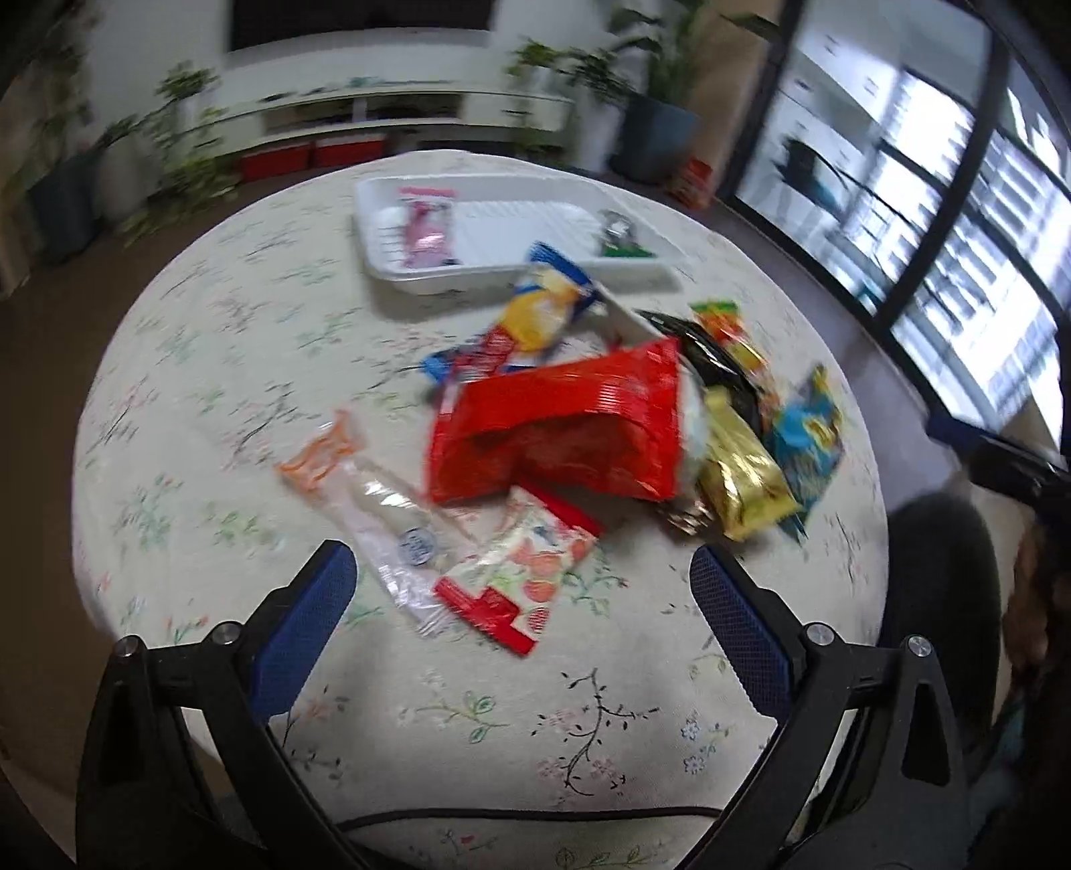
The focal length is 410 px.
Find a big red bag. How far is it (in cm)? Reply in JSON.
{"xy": [596, 424], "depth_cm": 16.4}
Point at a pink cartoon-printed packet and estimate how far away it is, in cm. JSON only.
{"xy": [503, 590], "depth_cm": 16.1}
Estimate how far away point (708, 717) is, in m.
0.137
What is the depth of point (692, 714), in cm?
13.9
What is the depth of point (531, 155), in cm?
171.1
